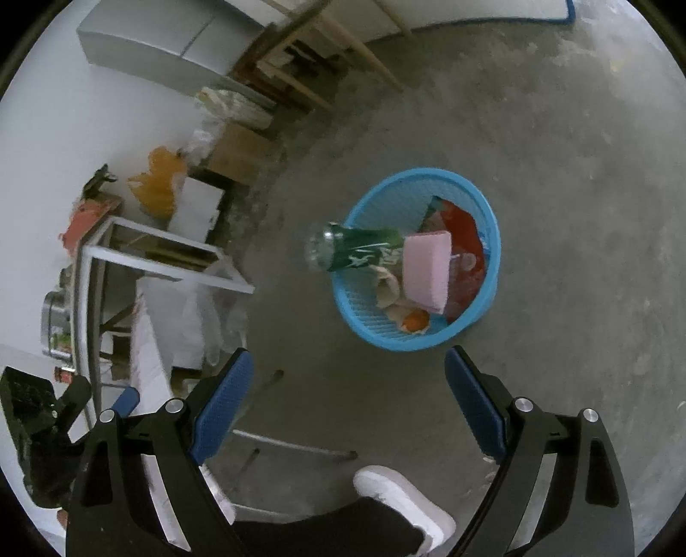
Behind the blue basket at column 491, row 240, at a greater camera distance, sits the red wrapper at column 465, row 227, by 8.5 cm.
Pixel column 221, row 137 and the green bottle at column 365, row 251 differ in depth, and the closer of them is the green bottle at column 365, row 251.
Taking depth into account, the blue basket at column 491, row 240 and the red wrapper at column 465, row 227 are 9.1 cm apart.
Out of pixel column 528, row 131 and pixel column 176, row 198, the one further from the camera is pixel column 176, row 198.
